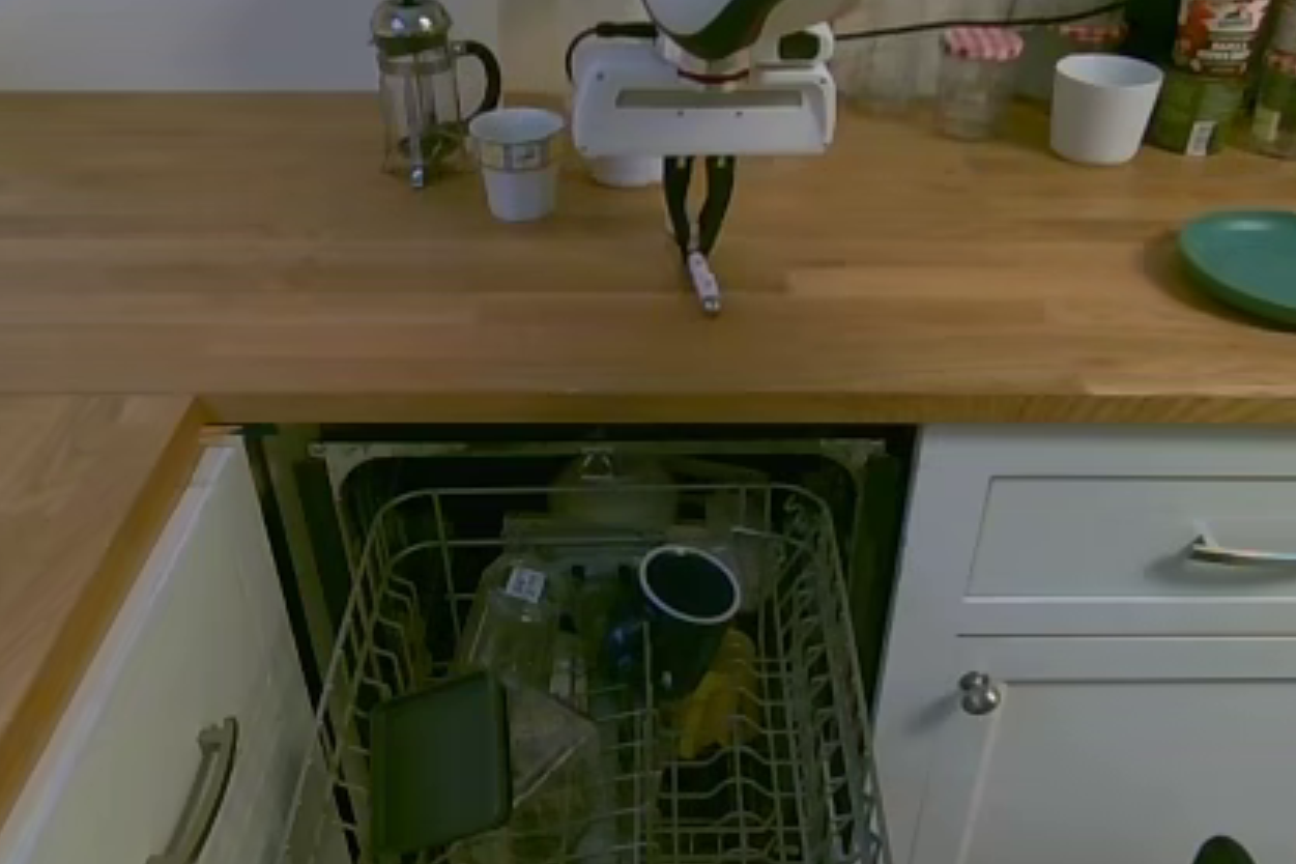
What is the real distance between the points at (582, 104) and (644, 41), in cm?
6.3
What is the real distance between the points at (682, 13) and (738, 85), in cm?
18.8
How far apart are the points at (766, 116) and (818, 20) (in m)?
0.153
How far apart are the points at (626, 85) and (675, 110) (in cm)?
4.2
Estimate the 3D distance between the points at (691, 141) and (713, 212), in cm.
6.9
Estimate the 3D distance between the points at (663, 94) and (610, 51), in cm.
5.0
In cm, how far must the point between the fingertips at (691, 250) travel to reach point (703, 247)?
1.7
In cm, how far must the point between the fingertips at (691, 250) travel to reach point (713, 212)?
4.4
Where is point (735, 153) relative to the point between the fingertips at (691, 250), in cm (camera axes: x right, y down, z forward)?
3.1, -6.0, -6.8
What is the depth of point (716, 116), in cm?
92.8
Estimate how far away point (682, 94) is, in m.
0.917
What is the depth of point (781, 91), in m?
0.922
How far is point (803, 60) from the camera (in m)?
0.890
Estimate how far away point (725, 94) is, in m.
0.920
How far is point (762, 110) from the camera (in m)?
0.928
